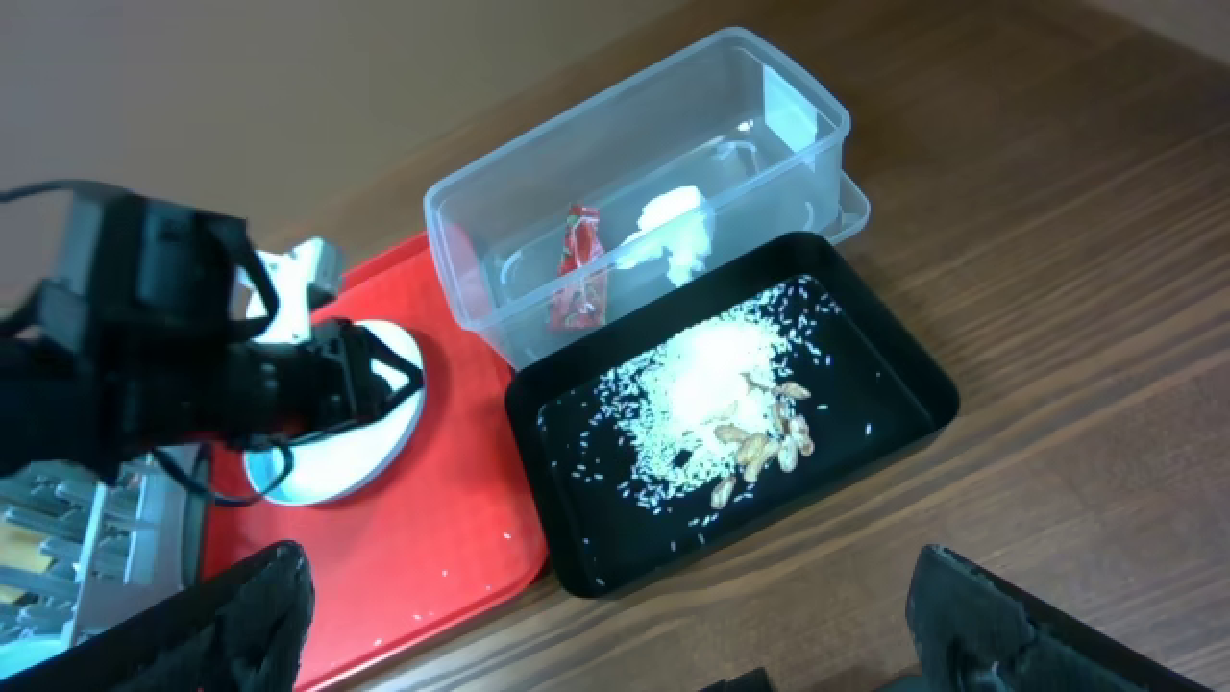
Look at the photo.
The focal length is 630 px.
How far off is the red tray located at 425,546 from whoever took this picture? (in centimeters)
About 46.6 cm.
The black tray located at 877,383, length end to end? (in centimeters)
About 27.0 cm.
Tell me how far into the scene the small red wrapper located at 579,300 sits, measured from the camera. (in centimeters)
About 45.3 cm.
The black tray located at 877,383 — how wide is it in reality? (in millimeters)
About 182 mm.
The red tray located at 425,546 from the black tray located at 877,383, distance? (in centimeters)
About 34.6 cm.
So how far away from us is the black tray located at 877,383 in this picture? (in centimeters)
About 42.2 cm.
